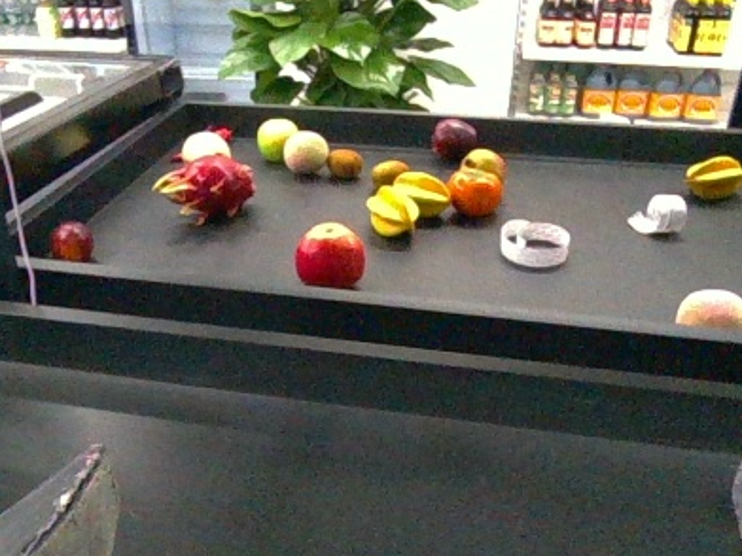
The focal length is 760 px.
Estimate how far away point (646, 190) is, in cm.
134.5
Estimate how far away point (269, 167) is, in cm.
143.6
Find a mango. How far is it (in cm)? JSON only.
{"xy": [716, 311], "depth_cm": 89.7}
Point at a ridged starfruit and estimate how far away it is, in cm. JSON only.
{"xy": [716, 173], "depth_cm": 129.7}
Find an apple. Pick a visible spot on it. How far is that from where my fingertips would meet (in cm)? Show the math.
Where the fingertips would meet: at (406, 464), depth ≈ 10.0 cm
Apple: at (330, 258), depth ≈ 99.8 cm
Ahead = object depth − fingertip depth = 99.8 − 10.0 = 89.8 cm
Right of the fingertips ≈ -3.0 cm
Down from the fingertips ≈ -7.1 cm
Distance = √(ahead² + right² + down²) = √(89.8² + (-3.0)² + (-7.1)²) = 90.1 cm
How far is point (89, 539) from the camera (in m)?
0.089
